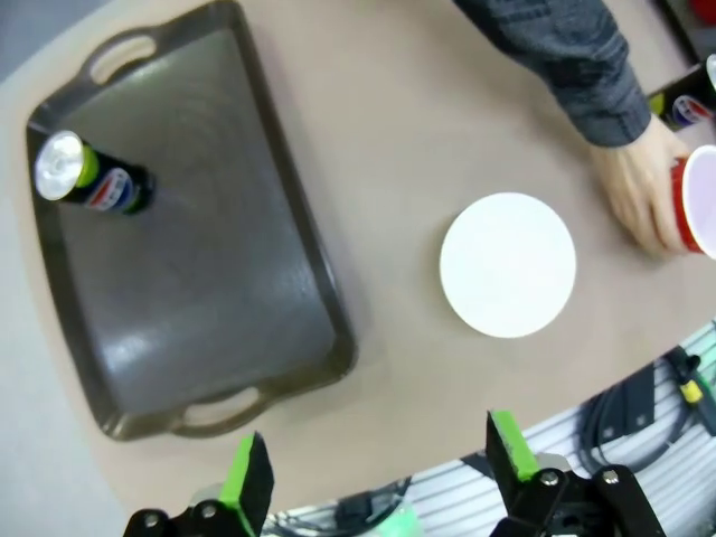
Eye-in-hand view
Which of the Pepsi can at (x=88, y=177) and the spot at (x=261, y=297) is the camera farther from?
spot at (x=261, y=297)
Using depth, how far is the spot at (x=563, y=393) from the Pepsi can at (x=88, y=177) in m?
0.481
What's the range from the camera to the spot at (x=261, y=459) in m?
0.118
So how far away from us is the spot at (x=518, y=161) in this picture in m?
0.362
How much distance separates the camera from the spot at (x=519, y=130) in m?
0.361
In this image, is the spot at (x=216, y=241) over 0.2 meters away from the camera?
Yep.
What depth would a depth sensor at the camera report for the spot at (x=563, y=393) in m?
0.374
